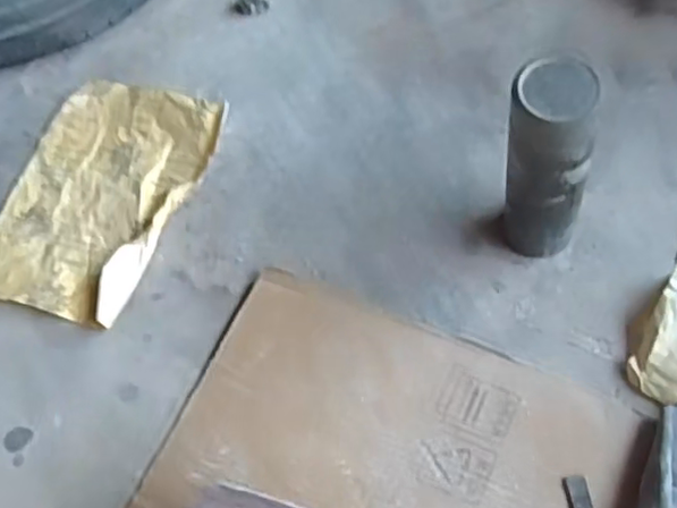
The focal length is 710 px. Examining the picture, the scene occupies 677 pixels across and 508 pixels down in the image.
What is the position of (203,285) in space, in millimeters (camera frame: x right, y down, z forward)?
(-125, 32, 718)

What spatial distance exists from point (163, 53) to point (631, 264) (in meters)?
0.572

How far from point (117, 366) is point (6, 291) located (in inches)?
5.59

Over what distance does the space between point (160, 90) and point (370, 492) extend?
492 millimetres

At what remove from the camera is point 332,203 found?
28.86 inches

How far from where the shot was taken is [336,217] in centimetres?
72.5

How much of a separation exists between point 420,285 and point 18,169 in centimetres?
45.5

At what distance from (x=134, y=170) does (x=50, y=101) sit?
0.155m

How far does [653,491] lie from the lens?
0.523 meters

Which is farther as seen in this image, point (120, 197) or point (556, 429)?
point (120, 197)

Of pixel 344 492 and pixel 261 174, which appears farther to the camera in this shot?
pixel 261 174

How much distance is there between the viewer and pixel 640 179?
0.677 meters

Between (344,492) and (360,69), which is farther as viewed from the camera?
(360,69)

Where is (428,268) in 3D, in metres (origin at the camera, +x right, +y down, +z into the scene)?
(0.090, 0.014, 0.683)

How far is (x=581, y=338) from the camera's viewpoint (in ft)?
2.048

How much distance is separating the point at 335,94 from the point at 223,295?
0.249 meters

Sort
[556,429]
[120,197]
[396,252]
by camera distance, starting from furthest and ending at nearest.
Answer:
[120,197] → [396,252] → [556,429]

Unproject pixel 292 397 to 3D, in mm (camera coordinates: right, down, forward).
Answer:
(-37, 130, 645)

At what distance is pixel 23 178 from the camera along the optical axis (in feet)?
2.672

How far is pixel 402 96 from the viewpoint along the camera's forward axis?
0.767 m

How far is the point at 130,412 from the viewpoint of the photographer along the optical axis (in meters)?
0.671

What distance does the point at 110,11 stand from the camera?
864 millimetres

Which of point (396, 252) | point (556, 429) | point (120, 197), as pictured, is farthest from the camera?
point (120, 197)
